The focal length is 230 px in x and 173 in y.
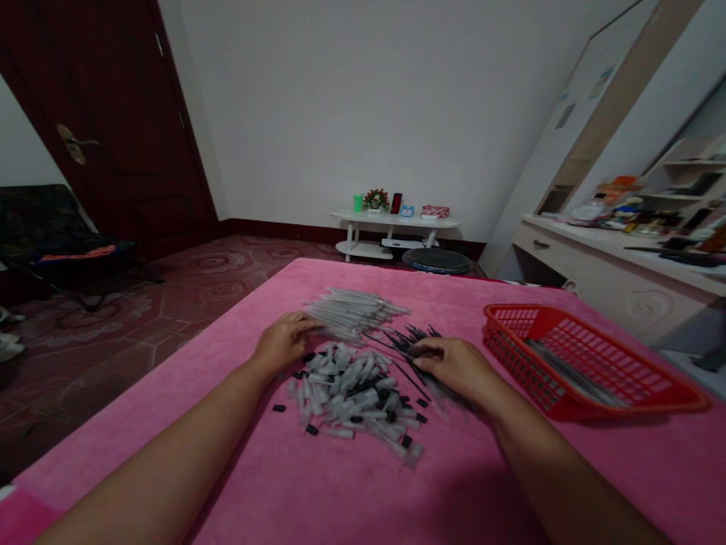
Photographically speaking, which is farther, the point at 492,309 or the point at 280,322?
the point at 492,309

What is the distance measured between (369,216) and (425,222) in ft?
1.496

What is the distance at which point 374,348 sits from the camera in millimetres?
407

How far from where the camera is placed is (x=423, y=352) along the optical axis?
0.341 m

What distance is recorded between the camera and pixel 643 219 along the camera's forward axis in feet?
3.503

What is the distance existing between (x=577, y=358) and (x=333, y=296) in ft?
1.447

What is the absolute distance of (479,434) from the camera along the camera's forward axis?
0.288 meters

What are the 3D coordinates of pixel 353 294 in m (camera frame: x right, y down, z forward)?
(-0.023, 0.066, 0.522)

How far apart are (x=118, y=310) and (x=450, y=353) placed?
1.783m

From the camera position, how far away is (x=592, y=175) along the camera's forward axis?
1186 mm

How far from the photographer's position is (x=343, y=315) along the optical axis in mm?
448

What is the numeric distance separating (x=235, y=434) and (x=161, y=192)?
2.421 metres

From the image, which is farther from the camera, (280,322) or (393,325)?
(393,325)

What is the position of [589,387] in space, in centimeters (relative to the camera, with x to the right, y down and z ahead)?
(31.5, 21.4, 35.1)

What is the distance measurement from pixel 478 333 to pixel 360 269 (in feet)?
1.254

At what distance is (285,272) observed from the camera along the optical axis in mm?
652

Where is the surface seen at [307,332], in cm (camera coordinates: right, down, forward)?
(-9.3, 13.0, 37.8)

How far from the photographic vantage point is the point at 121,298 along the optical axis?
132.5cm

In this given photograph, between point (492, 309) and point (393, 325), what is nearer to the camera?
point (492, 309)

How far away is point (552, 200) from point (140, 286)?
264.9 cm

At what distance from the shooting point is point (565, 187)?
4.114ft
